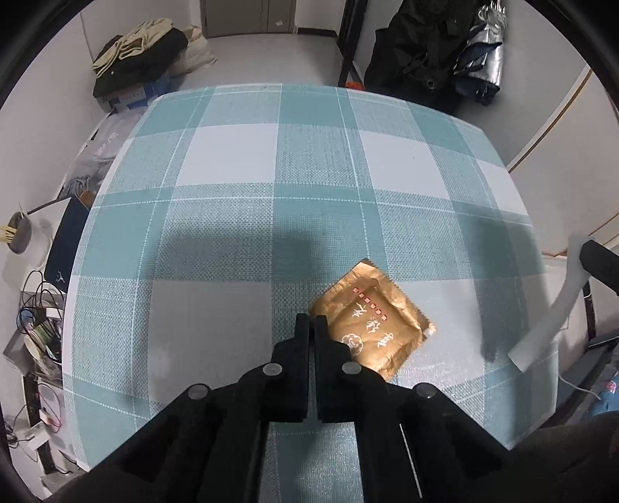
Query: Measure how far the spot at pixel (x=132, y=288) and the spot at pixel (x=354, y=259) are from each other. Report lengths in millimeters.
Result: 140 mm
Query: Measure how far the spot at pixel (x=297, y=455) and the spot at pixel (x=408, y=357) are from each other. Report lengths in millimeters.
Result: 84 mm
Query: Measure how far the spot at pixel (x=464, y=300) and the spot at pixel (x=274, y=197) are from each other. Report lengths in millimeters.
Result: 149 mm
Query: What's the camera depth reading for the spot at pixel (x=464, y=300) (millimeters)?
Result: 141 mm
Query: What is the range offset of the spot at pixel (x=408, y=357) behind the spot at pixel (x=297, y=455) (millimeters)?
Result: 24 mm
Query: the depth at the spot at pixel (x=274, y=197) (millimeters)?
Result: 151 mm
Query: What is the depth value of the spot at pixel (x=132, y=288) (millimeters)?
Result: 117 mm
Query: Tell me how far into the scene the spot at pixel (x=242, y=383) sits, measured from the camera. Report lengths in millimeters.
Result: 70 mm
